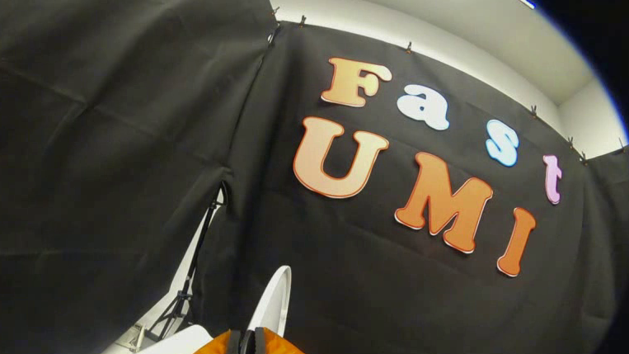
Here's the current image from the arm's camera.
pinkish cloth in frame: No
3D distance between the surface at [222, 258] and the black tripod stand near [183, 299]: 0.43m
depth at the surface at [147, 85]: 0.65m
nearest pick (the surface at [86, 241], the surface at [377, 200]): The surface at [86, 241]
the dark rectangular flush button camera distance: Not in this picture
